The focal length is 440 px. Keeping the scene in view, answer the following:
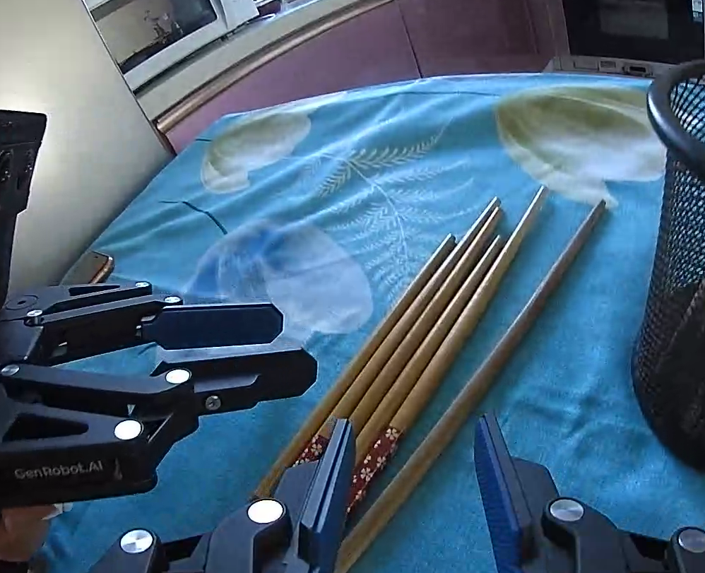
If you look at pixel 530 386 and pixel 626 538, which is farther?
pixel 530 386

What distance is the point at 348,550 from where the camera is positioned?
0.120 m

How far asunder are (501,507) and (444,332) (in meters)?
0.094

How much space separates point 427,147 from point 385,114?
6.2cm

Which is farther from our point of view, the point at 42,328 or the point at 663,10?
the point at 663,10

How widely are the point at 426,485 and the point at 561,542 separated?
0.223 feet

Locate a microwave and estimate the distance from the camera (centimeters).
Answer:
(162, 8), 71.1 centimeters

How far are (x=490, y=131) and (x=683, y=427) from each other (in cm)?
21.9

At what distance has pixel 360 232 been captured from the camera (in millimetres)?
237

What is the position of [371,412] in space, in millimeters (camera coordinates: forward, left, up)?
(152, -6, -45)

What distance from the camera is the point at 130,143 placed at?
1.604ft

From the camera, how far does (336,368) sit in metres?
0.177

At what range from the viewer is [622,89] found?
0.754 feet

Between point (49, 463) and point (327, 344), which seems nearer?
point (49, 463)

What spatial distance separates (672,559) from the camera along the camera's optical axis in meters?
0.051

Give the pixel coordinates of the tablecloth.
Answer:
(456, 566)

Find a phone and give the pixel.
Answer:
(87,266)

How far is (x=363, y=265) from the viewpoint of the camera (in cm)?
21.7

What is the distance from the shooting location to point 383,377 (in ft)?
0.522

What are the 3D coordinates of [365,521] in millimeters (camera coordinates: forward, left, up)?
(124, -2, -74)
